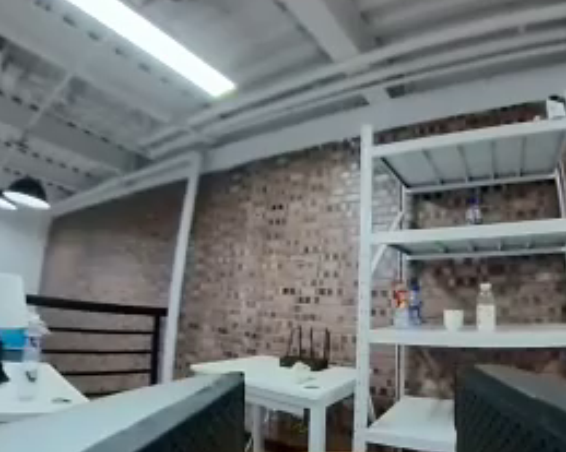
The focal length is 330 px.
camera range gap point (x=309, y=171) over point (x=422, y=55) ... 2.7 ft
point (x=278, y=322) z distance from camera ... 8.3 ft
point (x=536, y=12) or point (x=265, y=311) farther away ... Point (x=265, y=311)
